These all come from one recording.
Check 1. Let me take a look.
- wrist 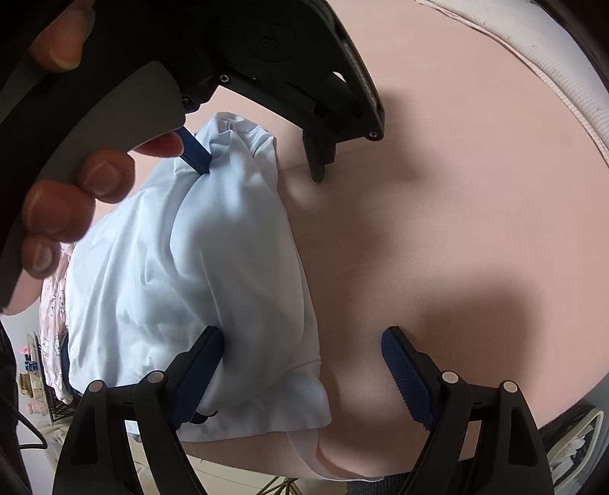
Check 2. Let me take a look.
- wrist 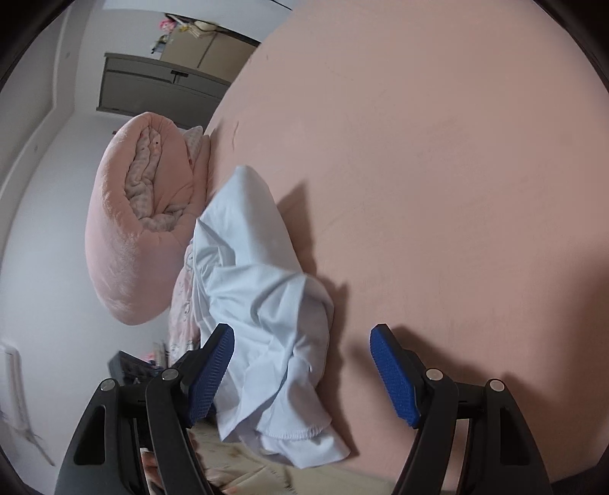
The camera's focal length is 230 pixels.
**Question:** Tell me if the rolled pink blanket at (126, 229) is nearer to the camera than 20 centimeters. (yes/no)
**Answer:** No.

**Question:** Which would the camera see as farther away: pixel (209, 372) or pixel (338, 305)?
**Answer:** pixel (338, 305)

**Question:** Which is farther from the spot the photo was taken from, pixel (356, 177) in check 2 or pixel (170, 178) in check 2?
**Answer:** pixel (170, 178) in check 2

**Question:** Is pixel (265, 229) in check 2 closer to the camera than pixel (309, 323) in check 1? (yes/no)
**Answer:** No.

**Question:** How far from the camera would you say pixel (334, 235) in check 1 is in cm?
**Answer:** 14.5

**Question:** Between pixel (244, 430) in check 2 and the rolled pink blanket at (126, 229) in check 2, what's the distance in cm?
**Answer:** 48.0

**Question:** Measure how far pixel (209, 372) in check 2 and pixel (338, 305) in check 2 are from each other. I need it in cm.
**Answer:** 10.8

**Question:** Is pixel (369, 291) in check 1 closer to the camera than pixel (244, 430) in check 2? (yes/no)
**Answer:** Yes.

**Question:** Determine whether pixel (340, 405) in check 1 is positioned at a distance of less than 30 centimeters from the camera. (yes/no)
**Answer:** Yes.

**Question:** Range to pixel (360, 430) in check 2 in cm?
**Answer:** 13.1

